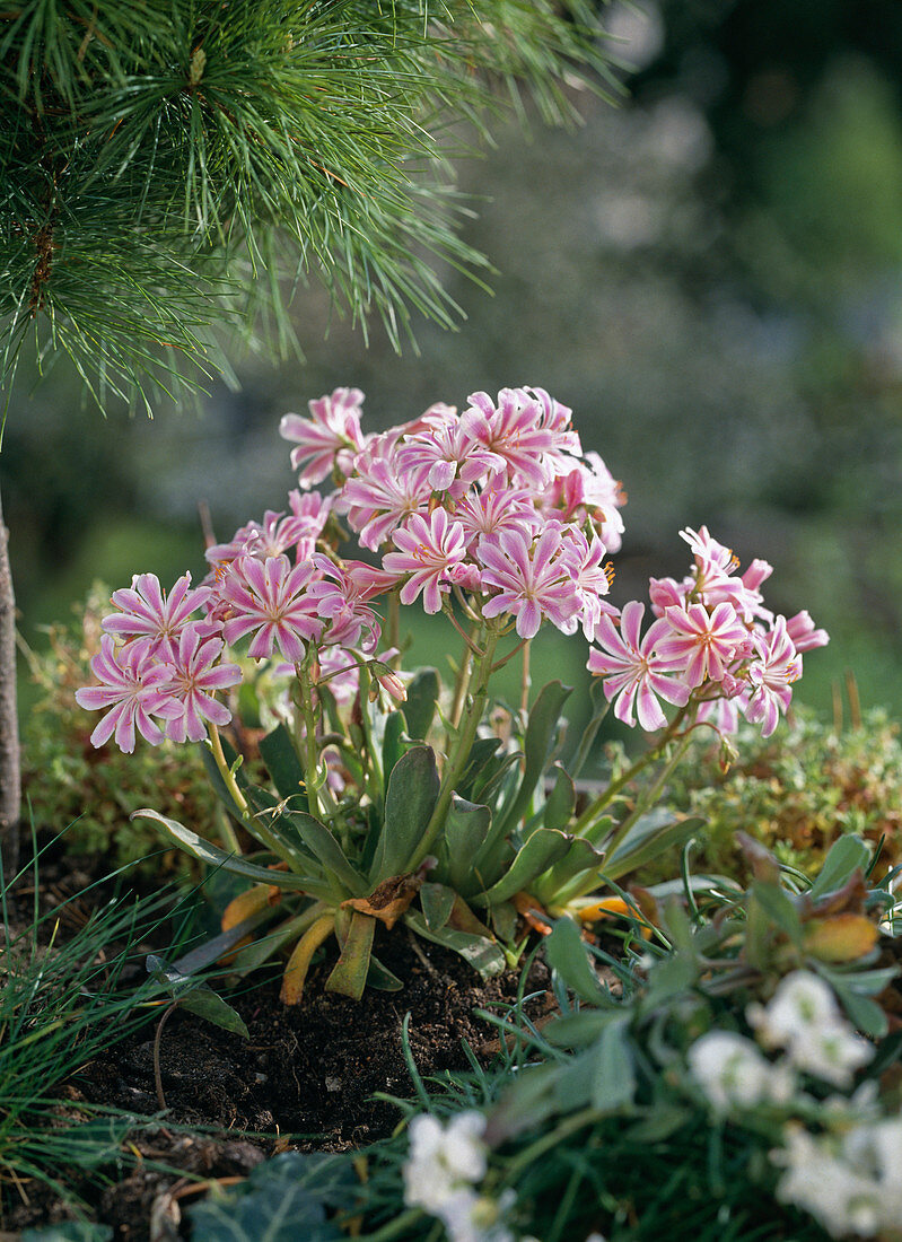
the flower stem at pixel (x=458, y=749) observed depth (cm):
34.3
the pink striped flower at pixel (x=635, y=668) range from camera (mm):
331
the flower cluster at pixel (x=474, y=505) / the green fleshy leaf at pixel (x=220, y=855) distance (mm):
114
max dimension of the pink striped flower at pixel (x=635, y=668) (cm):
3.0
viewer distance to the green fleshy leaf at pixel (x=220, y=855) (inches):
14.2
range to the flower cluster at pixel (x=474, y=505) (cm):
32.8
